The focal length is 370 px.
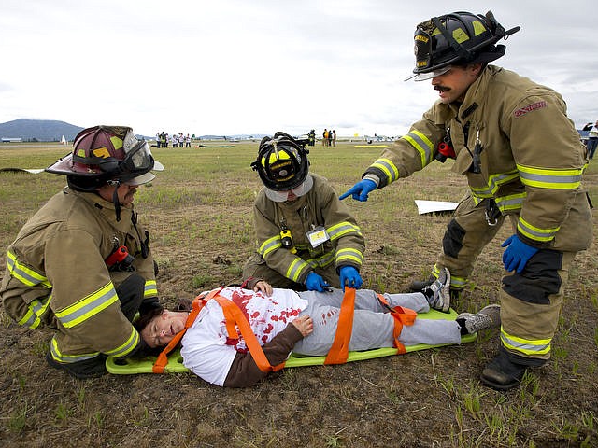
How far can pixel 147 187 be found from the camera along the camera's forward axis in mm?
11630

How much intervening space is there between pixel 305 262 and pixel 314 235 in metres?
0.29

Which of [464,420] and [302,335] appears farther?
[302,335]

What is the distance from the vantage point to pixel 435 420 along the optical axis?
8.07 feet

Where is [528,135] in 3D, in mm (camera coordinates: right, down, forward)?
(1487, -572, 2397)

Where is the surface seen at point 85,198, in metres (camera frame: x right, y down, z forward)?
(-1.58, -0.19, 2.76)

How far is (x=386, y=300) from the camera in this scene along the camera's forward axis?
3652mm

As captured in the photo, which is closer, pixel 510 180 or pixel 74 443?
pixel 74 443

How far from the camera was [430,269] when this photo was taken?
4998 mm

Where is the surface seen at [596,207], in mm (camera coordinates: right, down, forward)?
(6641, -363, 8239)

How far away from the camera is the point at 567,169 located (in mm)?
2316

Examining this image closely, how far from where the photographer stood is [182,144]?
5091cm

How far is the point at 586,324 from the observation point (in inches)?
140

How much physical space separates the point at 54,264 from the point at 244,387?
1578mm

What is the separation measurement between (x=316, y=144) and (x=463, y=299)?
4944 cm

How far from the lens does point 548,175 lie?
234cm

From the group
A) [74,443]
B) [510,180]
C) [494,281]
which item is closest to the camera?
[74,443]

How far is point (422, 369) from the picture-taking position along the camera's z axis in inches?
117

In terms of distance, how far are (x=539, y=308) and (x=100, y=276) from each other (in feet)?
10.1

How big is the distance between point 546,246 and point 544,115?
91 cm

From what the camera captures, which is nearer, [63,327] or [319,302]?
[63,327]

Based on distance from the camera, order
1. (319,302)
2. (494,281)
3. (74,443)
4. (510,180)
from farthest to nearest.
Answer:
(494,281), (319,302), (510,180), (74,443)

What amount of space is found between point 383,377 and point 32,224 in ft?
9.14
